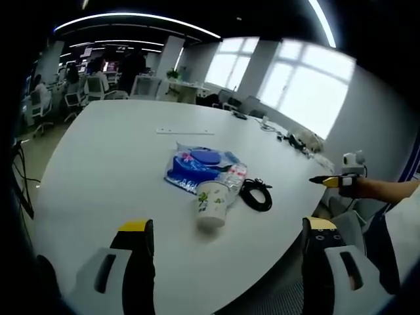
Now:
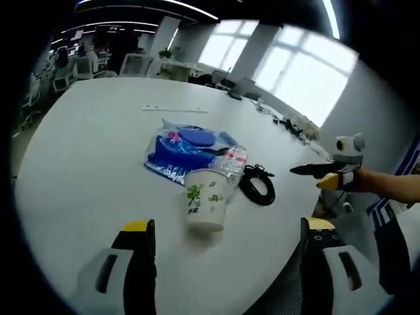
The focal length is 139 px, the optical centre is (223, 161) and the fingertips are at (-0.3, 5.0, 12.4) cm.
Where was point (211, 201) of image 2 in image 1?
[216, 203]
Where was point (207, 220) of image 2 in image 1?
[212, 215]
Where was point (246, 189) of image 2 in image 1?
[246, 198]
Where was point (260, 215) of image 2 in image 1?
[258, 219]
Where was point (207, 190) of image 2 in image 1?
[213, 195]
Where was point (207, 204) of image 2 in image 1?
[212, 205]
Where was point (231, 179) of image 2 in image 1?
[233, 189]
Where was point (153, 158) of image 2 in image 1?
[171, 173]
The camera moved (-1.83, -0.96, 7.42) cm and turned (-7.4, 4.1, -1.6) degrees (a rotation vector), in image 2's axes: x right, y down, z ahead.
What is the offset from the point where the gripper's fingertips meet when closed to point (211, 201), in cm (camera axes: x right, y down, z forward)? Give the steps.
In image 1: (216, 203)
Lens distortion: small
Corrected for the turn = (216, 203) rotated by (7.4, -4.1, 1.6) degrees = (205, 184)
Disparity in y = 184 - 201 = -17 px
Pixels from centre = 184 - 161 = 23 px
Depth = (focal length · move down - pixels from centre · move ahead) / disparity = (139 · (-0.96) - 23 · 7.42) / (-17) = (-133.44 - 170.66) / (-17) = -304.1 / (-17) = 17.9 cm
Right of the camera ≈ -1.6 cm
Down from the camera ≈ 5.3 cm
From the fingertips = (right, down, depth) - fingertips = (-1.6, 5.3, 17.9) - (-0.3, 5.0, 12.4) = (-1.3, 0.3, 5.5) cm
Between the fingers? no
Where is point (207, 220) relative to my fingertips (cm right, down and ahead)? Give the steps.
In image 1: (212, 215)
Lens distortion: small
Corrected for the turn = (212, 215) rotated by (7.4, -4.1, 1.6) degrees = (201, 195)
Disparity in y = 195 - 220 = -25 px
Pixels from centre = 195 - 161 = 34 px
Depth = (focal length · move down - pixels from centre · move ahead) / disparity = (139 · (-0.96) - 34 · 7.42) / (-25) = (-133.44 - 252.28) / (-25) = -385.72 / (-25) = 15.4 cm
Right of the camera ≈ -2.0 cm
Down from the camera ≈ 6.9 cm
From the fingertips = (right, down, depth) - fingertips = (-2.0, 6.9, 15.4) - (-0.3, 5.0, 12.4) = (-1.7, 1.9, 3.0) cm
Between the fingers? no
